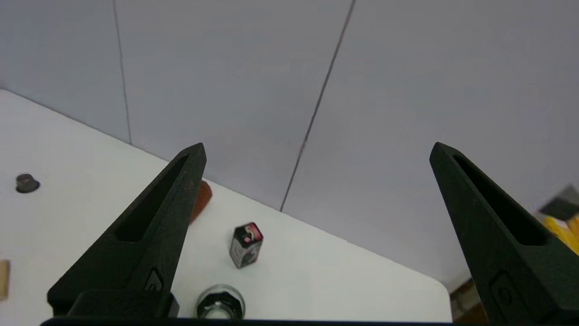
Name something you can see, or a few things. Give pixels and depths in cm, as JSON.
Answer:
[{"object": "small dark grey capsule", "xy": [26, 183], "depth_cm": 54.7}]

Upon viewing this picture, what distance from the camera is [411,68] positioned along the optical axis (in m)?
0.420

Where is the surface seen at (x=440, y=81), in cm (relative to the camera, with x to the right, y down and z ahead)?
(21.3, -12.0, 41.7)

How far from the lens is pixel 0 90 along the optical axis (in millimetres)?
757

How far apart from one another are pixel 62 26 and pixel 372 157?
662 millimetres

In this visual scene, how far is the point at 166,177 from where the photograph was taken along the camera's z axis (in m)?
0.094

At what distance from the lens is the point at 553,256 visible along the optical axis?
2.71 inches

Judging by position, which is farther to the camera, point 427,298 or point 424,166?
point 427,298

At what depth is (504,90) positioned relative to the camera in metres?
0.399

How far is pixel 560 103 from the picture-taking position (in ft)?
1.268

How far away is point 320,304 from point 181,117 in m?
0.465

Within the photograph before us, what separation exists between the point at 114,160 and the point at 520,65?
776 millimetres

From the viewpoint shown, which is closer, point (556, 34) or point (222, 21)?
point (556, 34)

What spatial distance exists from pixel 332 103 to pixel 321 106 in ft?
0.067

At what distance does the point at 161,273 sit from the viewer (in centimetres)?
7.8

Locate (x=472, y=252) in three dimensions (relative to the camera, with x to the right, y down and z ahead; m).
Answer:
(0.055, 0.027, 0.088)

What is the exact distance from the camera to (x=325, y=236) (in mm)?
665

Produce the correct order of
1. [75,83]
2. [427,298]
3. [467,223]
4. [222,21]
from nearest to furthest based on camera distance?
[467,223] < [222,21] < [427,298] < [75,83]
